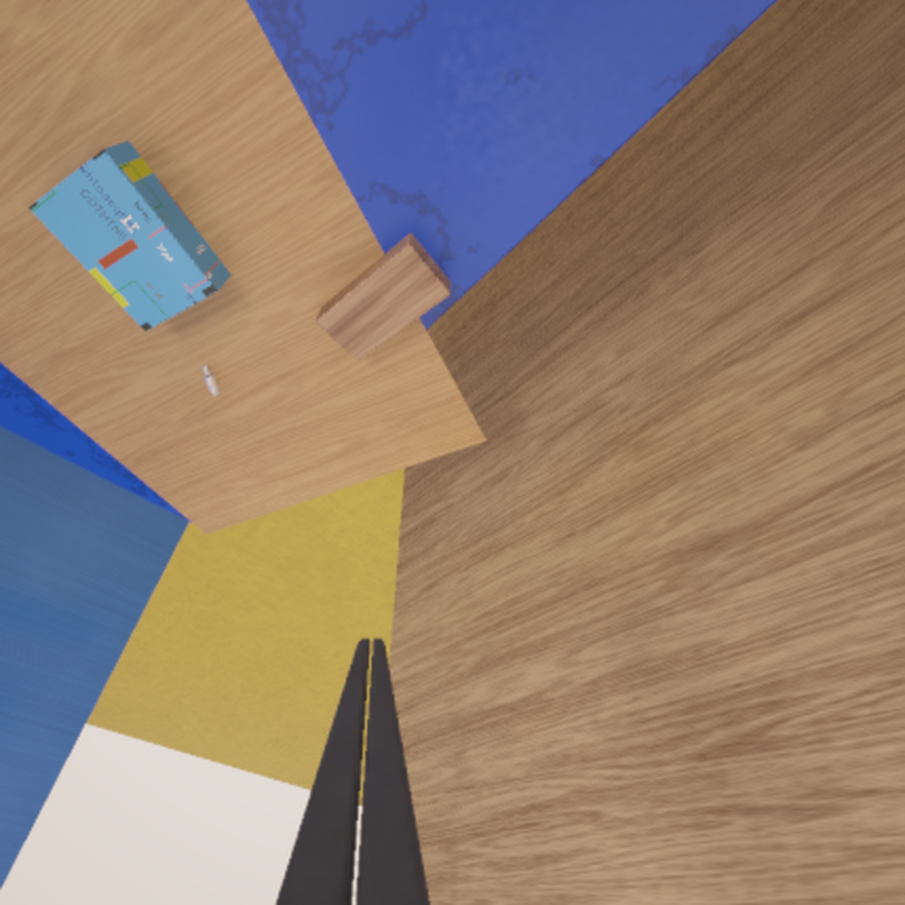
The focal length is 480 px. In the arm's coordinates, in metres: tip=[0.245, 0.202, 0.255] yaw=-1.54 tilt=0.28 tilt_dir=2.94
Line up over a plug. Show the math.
Plug: pixel (209, 378)
Going straight down, the gripper lands at: (411, 280)
Gap right in the image ≈ -0.181 m
Gap up in the image ≈ -0.101 m
Image right, in the arm's axes = (cos(yaw), sin(yaw)) = (cos(-1.54), sin(-1.54)) = (0.031, -1.000)
Image up, in the arm's axes = (-sin(yaw), cos(yaw)) = (1.000, 0.031)
Move = gap right × image right + gap up × image up = -0.181 × (0.031, -1.000) + (-0.101) × (1.000, 0.031) = (-0.107, 0.178) m
New position = tip + move = (0.245, 0.202) + (-0.107, 0.178) = (0.138, 0.380) m
Length of the move = √((-0.107)² + 0.178²) = 0.208 m
Lined up before the move (within 0.02 m)? 0.208 ≥ 0.02, so no
